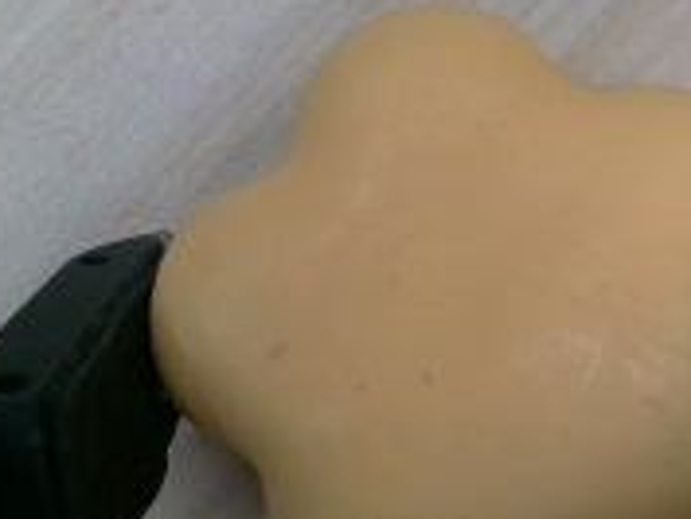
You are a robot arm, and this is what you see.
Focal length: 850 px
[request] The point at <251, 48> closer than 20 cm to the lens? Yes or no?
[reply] Yes.
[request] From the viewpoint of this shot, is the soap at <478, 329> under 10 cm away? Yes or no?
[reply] Yes.
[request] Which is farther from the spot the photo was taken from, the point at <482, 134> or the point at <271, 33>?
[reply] The point at <271, 33>.
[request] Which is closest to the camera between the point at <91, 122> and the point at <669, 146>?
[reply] The point at <669, 146>.
